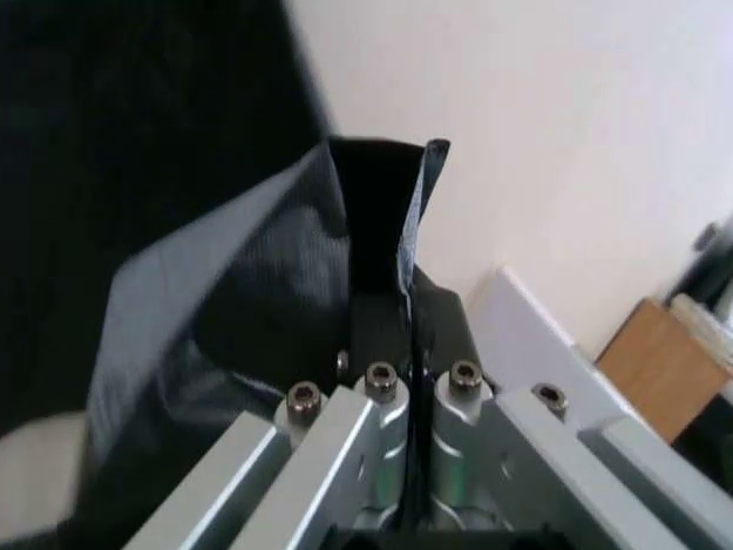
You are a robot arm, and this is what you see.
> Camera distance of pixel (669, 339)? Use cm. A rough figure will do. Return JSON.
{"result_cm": 137}
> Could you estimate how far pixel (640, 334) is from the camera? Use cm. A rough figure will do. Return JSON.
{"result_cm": 143}
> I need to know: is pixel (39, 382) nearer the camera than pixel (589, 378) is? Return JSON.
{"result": true}
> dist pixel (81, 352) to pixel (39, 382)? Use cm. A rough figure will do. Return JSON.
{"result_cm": 3}
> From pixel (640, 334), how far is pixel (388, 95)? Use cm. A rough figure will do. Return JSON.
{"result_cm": 148}
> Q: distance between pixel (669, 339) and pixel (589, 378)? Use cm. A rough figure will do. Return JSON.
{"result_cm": 110}
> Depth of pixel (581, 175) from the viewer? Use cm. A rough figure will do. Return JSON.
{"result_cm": 71}
